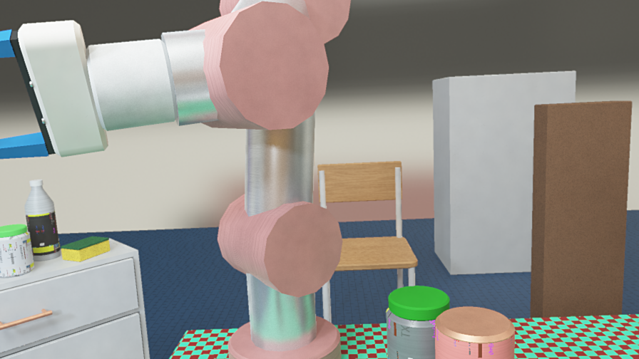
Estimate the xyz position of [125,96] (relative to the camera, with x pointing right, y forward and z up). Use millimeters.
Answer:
(-159, 410, 68)

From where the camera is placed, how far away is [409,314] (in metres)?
0.530

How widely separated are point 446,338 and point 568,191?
1.974m

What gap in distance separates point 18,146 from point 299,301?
33.6 centimetres

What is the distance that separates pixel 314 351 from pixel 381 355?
0.338ft

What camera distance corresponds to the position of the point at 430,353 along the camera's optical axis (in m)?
0.530

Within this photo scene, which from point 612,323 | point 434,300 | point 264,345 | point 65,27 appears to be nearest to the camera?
point 65,27

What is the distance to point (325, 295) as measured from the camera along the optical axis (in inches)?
86.62

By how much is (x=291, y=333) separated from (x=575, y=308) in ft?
6.866

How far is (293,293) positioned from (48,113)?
309 mm

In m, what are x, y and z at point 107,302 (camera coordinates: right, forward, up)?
(-0.550, 1.298, -0.319)

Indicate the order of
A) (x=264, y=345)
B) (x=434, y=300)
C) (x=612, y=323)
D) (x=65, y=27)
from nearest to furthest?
(x=65, y=27), (x=434, y=300), (x=264, y=345), (x=612, y=323)

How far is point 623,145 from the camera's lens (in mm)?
2150

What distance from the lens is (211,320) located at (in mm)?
2752

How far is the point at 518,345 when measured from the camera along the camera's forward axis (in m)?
0.653

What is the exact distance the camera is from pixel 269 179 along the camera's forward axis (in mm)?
570

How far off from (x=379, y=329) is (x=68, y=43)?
53.8 centimetres

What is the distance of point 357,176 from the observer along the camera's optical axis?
2512mm

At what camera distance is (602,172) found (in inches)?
85.43

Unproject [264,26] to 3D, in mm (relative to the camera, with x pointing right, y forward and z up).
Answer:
(-45, 417, 127)

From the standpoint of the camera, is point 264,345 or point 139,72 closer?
point 139,72

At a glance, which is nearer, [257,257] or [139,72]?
[139,72]
